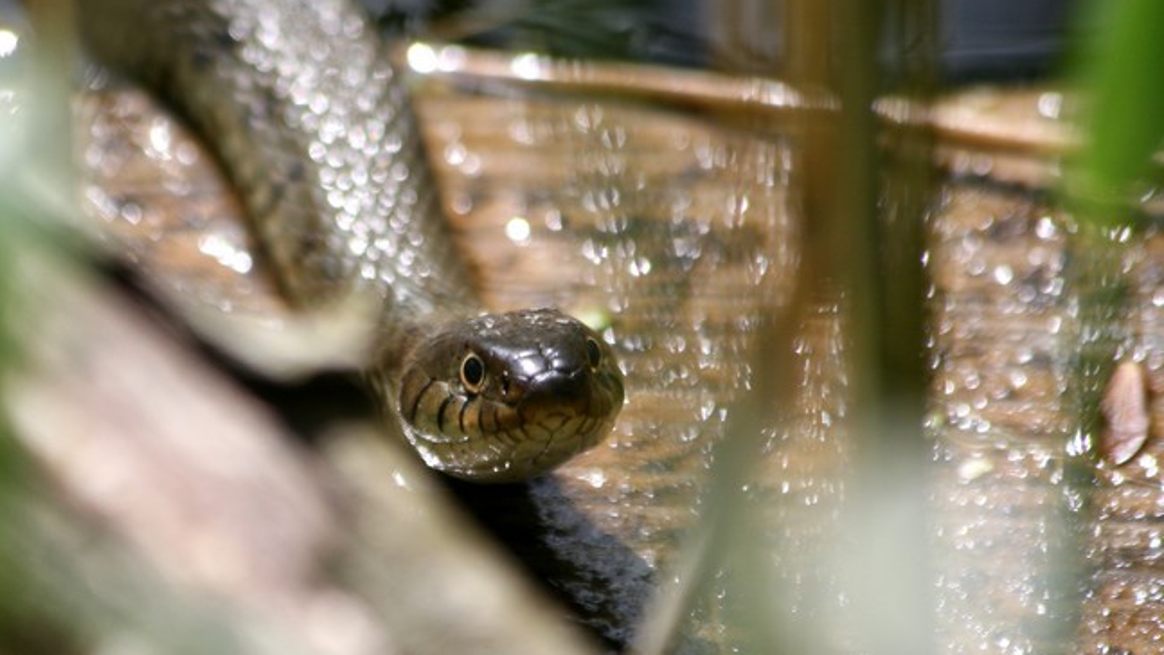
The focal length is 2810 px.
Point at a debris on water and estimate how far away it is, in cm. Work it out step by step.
Pixel: (1125, 414)
Edge pixels: (1118, 465), (1130, 362)
Size in the image = √((1130 − 1118)² + (465 − 362)²) = 104 px
Physical size ≈ 1.3 cm
Depth = focal length × physical size / size in the image = 2810 × 1.3 / 104 = 35.1 cm
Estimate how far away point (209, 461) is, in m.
0.21
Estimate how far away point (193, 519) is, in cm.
20.7
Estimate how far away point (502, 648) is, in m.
0.20
